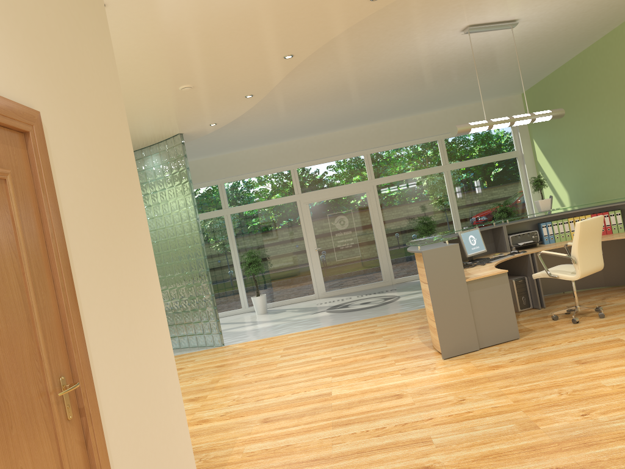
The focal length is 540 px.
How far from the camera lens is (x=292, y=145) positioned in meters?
11.8

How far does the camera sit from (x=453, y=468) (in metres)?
3.06

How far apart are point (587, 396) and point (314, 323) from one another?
5470 millimetres

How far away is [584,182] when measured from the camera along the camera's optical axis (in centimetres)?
960

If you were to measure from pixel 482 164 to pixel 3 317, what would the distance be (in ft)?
37.0

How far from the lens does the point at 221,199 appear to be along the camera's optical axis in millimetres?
11958

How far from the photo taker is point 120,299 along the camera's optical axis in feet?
8.29

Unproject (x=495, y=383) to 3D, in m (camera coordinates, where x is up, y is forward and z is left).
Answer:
(-1.19, 4.30, -1.45)

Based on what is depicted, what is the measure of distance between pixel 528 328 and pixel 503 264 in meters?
1.49

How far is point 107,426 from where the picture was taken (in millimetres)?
2163

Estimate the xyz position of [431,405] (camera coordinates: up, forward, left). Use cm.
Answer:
(-130, 410, -90)

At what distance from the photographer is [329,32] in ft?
17.4

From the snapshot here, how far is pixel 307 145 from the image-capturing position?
11.8 m

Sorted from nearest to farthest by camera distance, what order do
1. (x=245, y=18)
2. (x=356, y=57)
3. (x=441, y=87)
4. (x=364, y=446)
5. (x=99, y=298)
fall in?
(x=99, y=298)
(x=364, y=446)
(x=245, y=18)
(x=356, y=57)
(x=441, y=87)

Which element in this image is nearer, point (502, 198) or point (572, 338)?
point (572, 338)

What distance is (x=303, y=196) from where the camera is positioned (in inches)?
468

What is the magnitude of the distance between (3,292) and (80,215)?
2.16 feet

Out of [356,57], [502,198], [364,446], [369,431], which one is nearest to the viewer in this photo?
[364,446]

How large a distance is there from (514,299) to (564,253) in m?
1.20

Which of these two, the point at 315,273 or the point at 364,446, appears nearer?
the point at 364,446

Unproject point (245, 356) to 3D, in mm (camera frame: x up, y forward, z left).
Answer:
(-1637, 7243, 902)

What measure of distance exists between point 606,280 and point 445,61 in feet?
12.2

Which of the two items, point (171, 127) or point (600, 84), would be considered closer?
point (171, 127)
